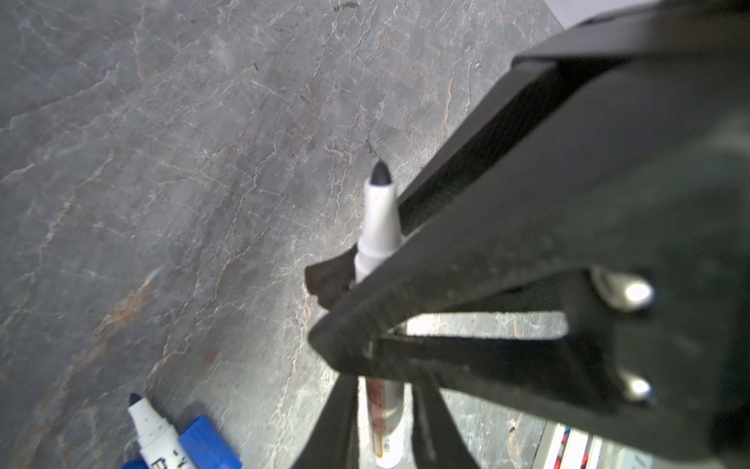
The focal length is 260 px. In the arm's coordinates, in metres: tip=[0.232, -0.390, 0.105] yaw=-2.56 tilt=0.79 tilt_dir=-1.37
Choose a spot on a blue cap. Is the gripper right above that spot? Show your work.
Blue cap: at (207, 448)
Where the gripper would land: (377, 383)
Gap right in the image ≈ -0.063 m
Gap up in the image ≈ -0.041 m
Image right, in the arm's axes = (cos(yaw), sin(yaw)) = (cos(-2.56), sin(-2.56)) = (-0.836, -0.549)
Image up, in the arm's axes = (-sin(yaw), cos(yaw)) = (0.549, -0.836)
Move = gap right × image right + gap up × image up = -0.063 × (-0.836, -0.549) + (-0.041) × (0.549, -0.836) = (0.030, 0.069) m
Target = tip + move = (0.232, -0.390) + (0.030, 0.069) = (0.262, -0.321) m
Length of the move = √(0.030² + 0.069²) = 0.075 m
Lined up (within 0.02 m)? 0.075 ≥ 0.02, so no
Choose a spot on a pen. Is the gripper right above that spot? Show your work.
Pen: at (381, 240)
Where the gripper would land: (377, 383)
Gap right in the image ≈ -0.013 m
Gap up in the image ≈ 0.038 m
Image right, in the arm's axes = (cos(yaw), sin(yaw)) = (cos(-2.56), sin(-2.56)) = (-0.836, -0.549)
Image up, in the arm's axes = (-sin(yaw), cos(yaw)) = (0.549, -0.836)
Move = gap right × image right + gap up × image up = -0.013 × (-0.836, -0.549) + 0.038 × (0.549, -0.836) = (0.032, -0.025) m
Target = tip + move = (0.232, -0.390) + (0.032, -0.025) = (0.264, -0.415) m
Length of the move = √(0.032² + (-0.025)²) = 0.041 m
Lined up (within 0.02 m)? 0.041 ≥ 0.02, so no
